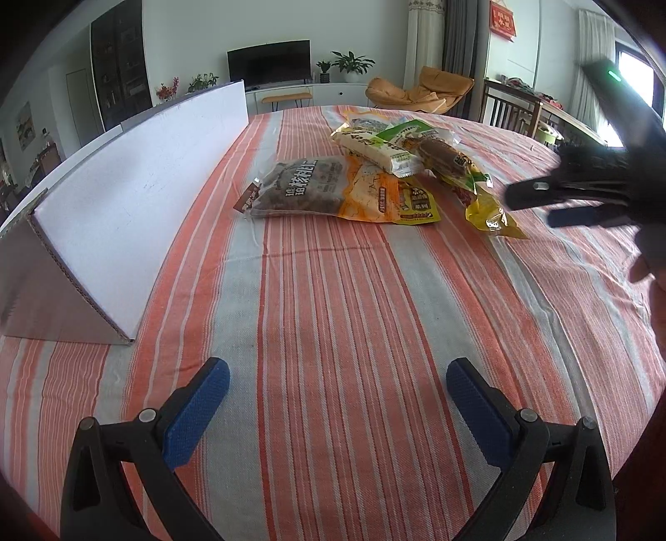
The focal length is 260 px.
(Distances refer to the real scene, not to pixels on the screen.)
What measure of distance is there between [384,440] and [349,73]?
3038mm

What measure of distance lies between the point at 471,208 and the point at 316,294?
0.432ft

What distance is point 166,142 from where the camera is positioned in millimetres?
153

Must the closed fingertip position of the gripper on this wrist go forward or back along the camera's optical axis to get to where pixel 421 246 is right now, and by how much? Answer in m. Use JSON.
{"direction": "forward", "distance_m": 0.042}

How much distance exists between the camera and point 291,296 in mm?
144

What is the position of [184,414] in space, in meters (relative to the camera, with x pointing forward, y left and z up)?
(0.067, 0.051, -0.043)

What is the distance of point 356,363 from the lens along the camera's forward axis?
0.387 feet

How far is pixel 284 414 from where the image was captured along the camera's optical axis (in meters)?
0.10

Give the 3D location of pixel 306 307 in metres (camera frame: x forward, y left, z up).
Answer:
(0.140, 0.017, -0.012)

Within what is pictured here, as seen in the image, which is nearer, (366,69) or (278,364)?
(278,364)

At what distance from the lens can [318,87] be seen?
6.751 feet

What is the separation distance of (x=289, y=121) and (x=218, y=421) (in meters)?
0.50

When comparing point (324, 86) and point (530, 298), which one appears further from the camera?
point (324, 86)

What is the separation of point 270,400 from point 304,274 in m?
0.08

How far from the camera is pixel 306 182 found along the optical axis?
193mm

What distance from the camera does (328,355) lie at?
0.397 ft

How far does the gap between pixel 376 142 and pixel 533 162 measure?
1.322ft

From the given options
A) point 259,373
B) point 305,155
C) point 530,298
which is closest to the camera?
point 259,373

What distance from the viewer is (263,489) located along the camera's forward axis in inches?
3.09

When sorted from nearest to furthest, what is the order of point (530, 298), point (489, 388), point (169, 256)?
point (489, 388)
point (530, 298)
point (169, 256)

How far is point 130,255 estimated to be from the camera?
0.12 m

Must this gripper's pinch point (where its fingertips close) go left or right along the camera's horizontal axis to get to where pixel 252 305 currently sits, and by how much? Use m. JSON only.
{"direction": "left", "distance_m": 0.048}

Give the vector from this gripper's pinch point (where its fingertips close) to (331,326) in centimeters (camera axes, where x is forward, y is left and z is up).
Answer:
(0.1, 0.3, 1.4)

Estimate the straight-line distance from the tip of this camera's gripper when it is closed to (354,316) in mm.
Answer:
22

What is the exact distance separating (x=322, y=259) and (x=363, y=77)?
2.96 metres

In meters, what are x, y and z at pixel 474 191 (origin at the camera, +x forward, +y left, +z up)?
(0.180, -0.113, 0.078)

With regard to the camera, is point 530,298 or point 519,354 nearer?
point 519,354
